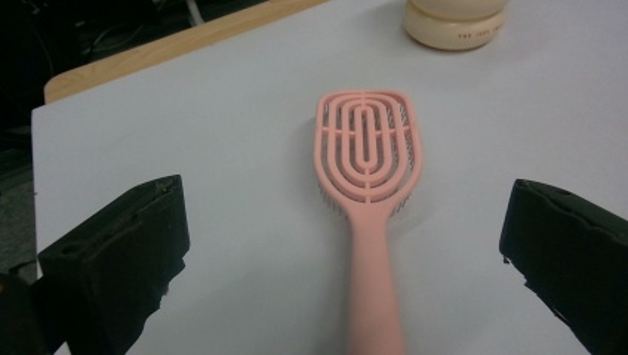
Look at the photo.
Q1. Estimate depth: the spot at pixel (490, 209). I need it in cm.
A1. Looks like 22.3 cm.

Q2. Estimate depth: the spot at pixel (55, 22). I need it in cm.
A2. Looks like 134.7 cm.

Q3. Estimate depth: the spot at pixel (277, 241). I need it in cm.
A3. Looks like 22.3 cm.

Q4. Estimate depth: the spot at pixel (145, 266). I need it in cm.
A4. Looks like 7.0 cm.

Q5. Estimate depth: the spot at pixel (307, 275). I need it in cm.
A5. Looks like 20.7 cm.

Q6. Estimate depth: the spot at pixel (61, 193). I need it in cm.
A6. Looks like 26.5 cm.

